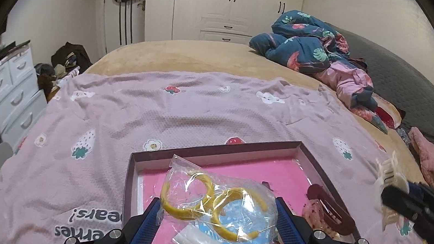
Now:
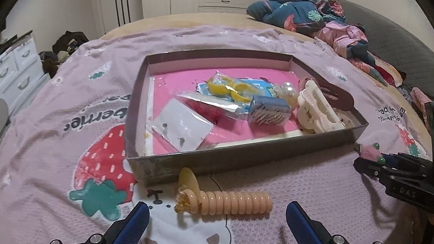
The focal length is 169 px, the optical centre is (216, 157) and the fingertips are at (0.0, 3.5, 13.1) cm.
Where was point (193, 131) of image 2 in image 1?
out of view
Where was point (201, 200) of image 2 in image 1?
out of view
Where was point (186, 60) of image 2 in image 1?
[179, 158]
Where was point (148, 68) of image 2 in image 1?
[135, 167]
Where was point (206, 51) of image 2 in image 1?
[202, 147]
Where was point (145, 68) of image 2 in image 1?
[132, 168]
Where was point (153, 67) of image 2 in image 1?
[141, 165]
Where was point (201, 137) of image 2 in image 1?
out of view
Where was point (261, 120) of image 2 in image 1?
out of view
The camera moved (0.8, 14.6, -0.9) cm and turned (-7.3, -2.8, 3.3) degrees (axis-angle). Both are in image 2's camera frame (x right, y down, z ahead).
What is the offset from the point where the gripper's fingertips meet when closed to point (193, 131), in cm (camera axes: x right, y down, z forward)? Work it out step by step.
Match in image 1: out of view, so can't triangulate
Depth by eye ≈ 16.0 cm
Right of the camera = (x − centre x) × depth / focal length = (193 − 216) × 16.0 / 169 = -2.2 cm
Down from the camera = (y − centre y) × depth / focal length = (131 − 157) × 16.0 / 169 = -2.5 cm
From the fingertips = (right, down, depth) − fingertips = (-2.2, -2.5, 16.0) − (0.0, 3.5, 13.1) = (-2.2, -6.0, 2.9) cm
Between the fingers? no
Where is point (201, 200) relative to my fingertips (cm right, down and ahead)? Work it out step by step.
Match in image 1: out of view, so can't triangulate
Depth by eye ≈ 11.6 cm
Right of the camera = (x − centre x) × depth / focal length = (201 − 216) × 11.6 / 169 = -1.0 cm
Down from the camera = (y − centre y) × depth / focal length = (200 − 157) × 11.6 / 169 = 3.0 cm
From the fingertips = (right, down, depth) − fingertips = (-1.0, 3.0, 11.6) − (0.0, 3.5, 13.1) = (-1.0, -0.5, -1.5) cm
Between the fingers? yes
